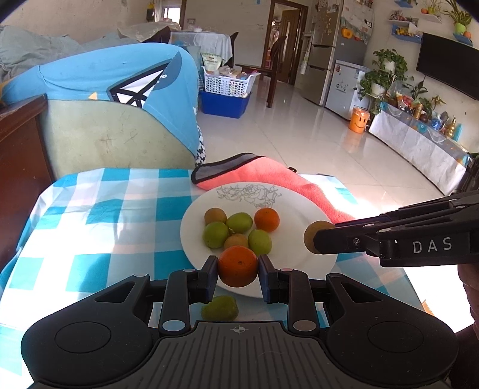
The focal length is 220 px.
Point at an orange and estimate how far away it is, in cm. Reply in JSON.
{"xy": [236, 262], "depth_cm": 14.2}
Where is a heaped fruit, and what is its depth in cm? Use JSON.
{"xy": [240, 222], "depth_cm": 27.2}
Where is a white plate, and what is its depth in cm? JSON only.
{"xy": [296, 211], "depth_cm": 32.7}
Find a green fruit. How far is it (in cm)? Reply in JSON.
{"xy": [221, 308], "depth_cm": 18.6}
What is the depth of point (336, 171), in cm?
124.0
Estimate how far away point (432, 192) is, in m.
1.321
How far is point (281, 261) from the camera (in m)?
0.258
